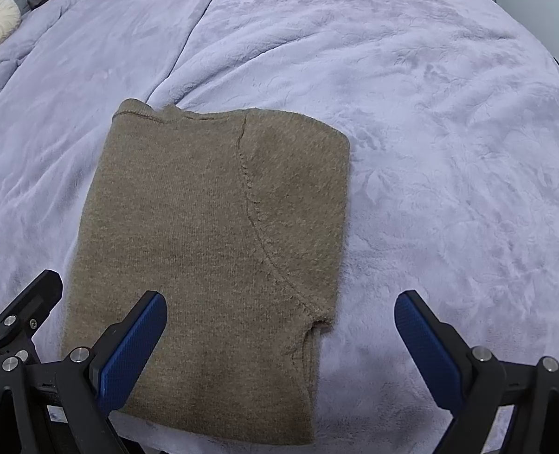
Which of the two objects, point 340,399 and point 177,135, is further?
point 177,135

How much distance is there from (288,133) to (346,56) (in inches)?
7.60

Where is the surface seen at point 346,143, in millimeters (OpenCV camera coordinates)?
(57, -72, 233)

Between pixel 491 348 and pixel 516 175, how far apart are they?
0.19 m

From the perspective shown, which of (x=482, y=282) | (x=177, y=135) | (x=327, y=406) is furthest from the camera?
(x=177, y=135)

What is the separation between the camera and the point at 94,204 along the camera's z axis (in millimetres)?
202

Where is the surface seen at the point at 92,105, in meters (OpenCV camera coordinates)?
(-0.276, -0.175, 0.326)

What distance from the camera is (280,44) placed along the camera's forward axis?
1.108 ft

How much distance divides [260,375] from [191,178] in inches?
6.20

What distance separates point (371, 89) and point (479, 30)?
287 mm

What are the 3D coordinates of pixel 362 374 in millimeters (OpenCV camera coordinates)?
(57, 103, 175)

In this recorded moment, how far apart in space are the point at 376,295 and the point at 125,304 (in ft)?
0.60

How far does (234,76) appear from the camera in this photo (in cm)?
31.6

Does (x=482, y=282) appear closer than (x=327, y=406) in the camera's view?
No

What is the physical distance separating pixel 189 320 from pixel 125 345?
4.29 inches

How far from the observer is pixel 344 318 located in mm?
196

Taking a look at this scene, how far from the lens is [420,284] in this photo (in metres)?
0.20

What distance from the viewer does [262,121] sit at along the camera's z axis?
23.7 centimetres

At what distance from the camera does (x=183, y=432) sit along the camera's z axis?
0.534ft

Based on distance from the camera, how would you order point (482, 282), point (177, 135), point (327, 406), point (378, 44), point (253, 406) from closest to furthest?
1. point (253, 406)
2. point (327, 406)
3. point (482, 282)
4. point (177, 135)
5. point (378, 44)

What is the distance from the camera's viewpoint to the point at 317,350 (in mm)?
179

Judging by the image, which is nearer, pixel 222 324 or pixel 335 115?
pixel 222 324

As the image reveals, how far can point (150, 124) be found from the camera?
0.26m
